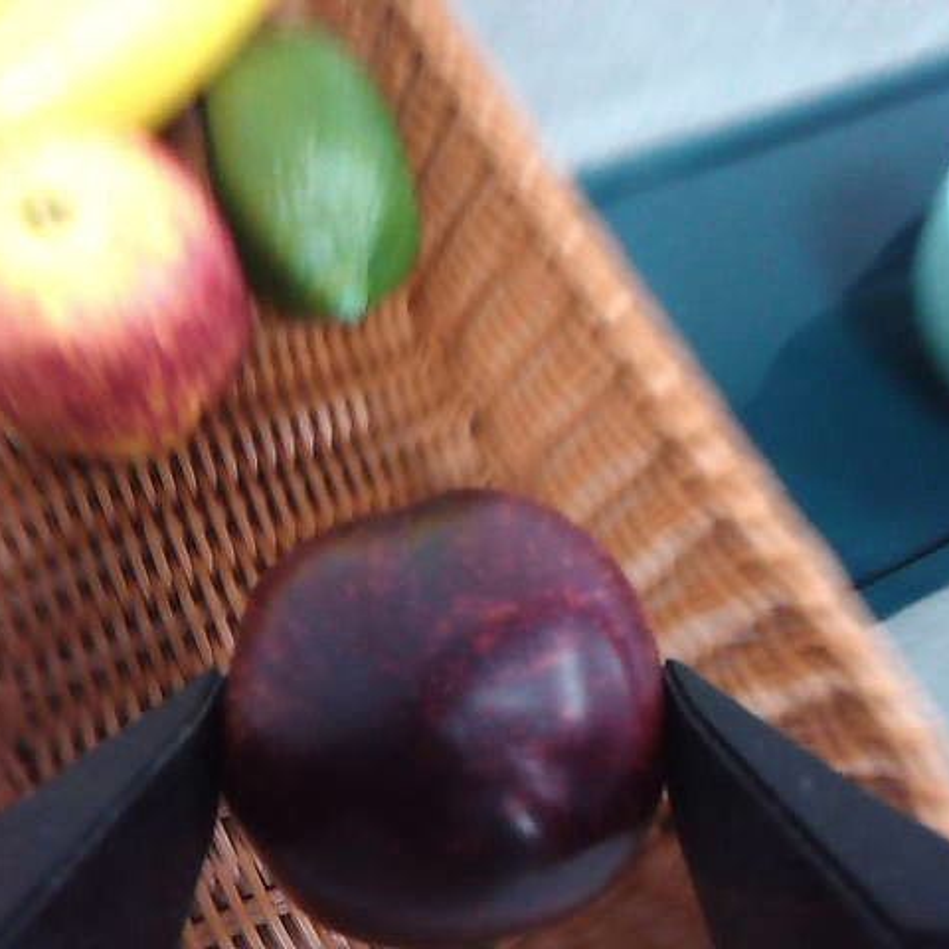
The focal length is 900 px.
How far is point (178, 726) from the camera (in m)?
0.104
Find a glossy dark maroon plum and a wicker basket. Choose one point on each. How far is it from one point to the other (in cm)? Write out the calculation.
Glossy dark maroon plum: at (441, 702), depth ≈ 9.2 cm
Wicker basket: at (6, 598), depth ≈ 21.4 cm
Offset across the image ≈ 10.4 cm
Depth offset = 21.4 - 9.2 = 12.2 cm
Total distance = √(offset across the image² + depth offset²) = √(10.4² + 12.2²) = 16.0 cm
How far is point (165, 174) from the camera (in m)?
0.192
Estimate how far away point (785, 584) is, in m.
0.178
